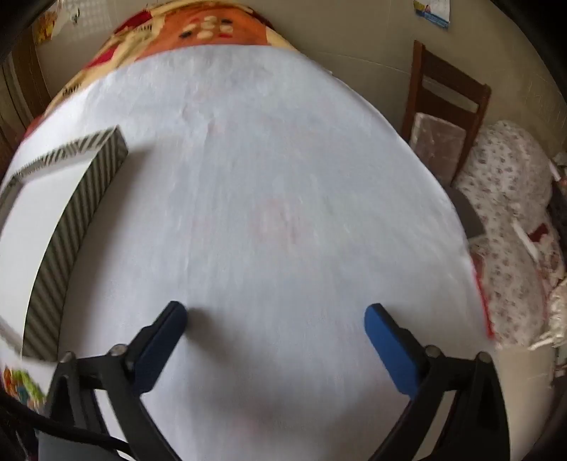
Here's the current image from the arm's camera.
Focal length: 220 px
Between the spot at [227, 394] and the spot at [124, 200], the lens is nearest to the spot at [227, 394].
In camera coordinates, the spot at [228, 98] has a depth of 9 inches.
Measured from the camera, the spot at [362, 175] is 7 inches away.
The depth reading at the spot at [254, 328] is 4 inches.
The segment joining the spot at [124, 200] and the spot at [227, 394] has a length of 6 inches.
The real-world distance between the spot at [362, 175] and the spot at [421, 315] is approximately 5 inches.
